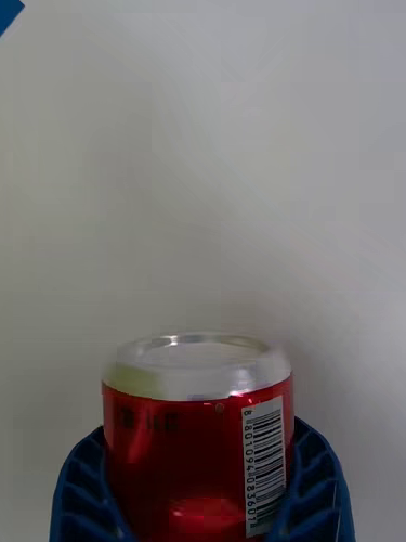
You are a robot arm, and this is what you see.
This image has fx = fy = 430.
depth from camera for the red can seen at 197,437 The red can seen at 197,437 sits about 10.2 cm away.
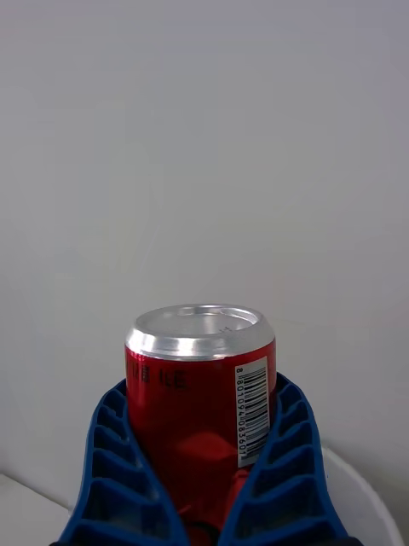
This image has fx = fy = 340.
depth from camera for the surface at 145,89 The surface at 145,89 sits about 27.6 cm away.
